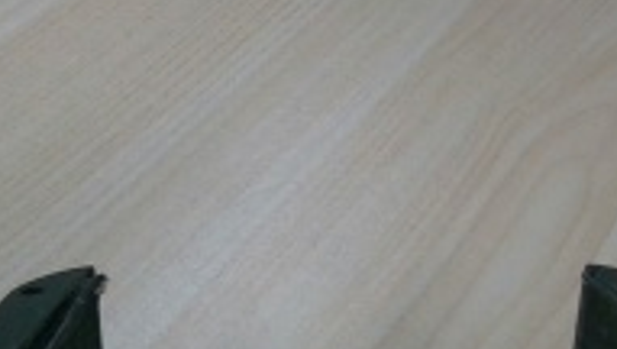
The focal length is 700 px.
1. What's the as-the-crow-flies distance from point <563, 153> to point <243, 198>? (in millimetres) Just the number.
79
2. What's the range from the camera to point <46, 156>? (in millimetres) Just the number.
151
3. What distance separates point <563, 153> from the camera? (in millimetres) Just the number.
173
4. Roughly how far is point <130, 159> from point <114, 289> in the actual scene? (in millimetres) Just the number.
32
5. From where this photo was taken, how far away is point <114, 289>? (in millimetres) Just the number.
135
6. Is point <263, 201> less than 300 millimetres out from the lens? (Y/N)
Y
